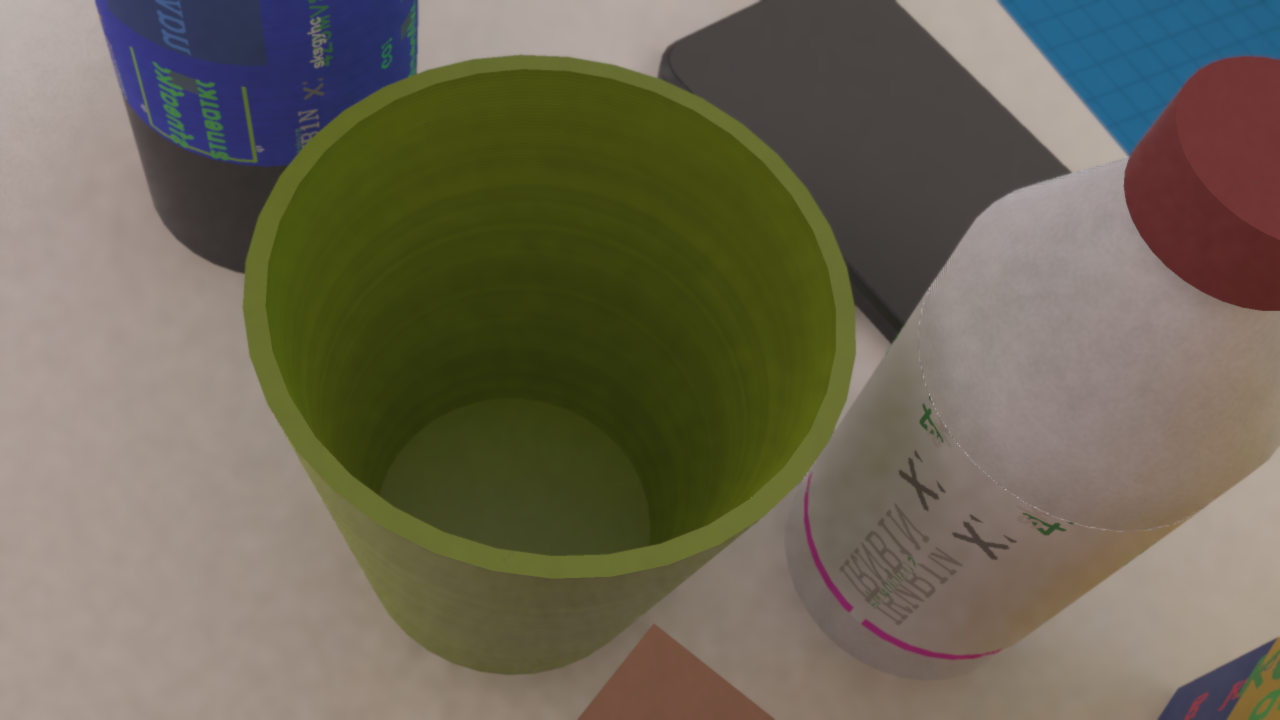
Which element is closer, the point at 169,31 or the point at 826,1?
the point at 169,31

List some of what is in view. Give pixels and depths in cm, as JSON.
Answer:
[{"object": "bottle", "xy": [1058, 393], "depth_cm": 17.4}]

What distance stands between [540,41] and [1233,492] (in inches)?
7.88

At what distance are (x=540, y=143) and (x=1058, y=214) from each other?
3.35 inches

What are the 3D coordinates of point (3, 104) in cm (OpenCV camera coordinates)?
(-14.6, -5.8, 29.2)

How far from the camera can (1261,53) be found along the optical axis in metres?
1.43

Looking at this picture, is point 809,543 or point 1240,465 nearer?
point 1240,465

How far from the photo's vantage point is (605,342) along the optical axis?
251 millimetres

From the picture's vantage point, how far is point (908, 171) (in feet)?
1.03

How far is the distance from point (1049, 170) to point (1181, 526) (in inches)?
3.71

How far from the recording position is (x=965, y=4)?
1.178ft

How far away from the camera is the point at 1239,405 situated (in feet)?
0.56

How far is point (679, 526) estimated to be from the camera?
23.9 cm

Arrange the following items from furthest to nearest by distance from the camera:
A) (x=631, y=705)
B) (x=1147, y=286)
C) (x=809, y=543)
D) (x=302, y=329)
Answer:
(x=809, y=543)
(x=302, y=329)
(x=1147, y=286)
(x=631, y=705)

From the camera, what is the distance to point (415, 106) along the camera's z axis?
0.20 m

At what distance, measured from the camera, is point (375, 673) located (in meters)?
0.24

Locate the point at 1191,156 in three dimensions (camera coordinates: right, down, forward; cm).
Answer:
(6.5, -2.4, 15.1)

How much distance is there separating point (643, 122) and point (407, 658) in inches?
4.42
